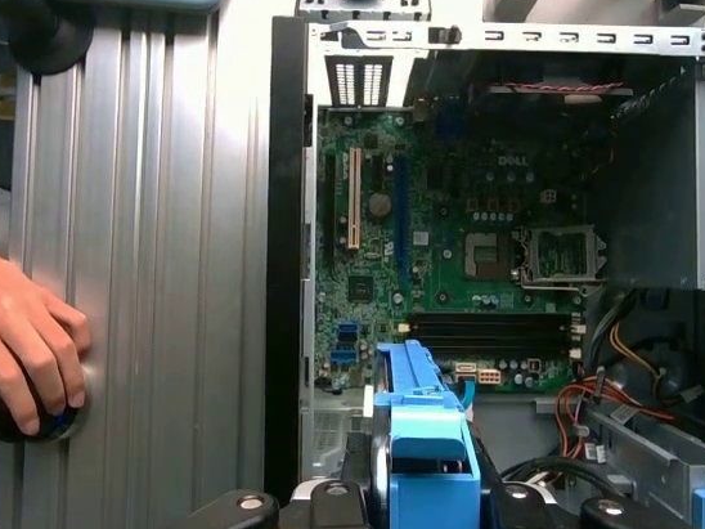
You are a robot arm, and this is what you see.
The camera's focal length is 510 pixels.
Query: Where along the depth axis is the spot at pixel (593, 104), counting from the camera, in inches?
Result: 13.6 inches
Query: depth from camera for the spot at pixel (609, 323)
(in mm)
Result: 424 millimetres
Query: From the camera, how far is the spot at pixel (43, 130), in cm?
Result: 46.7 centimetres
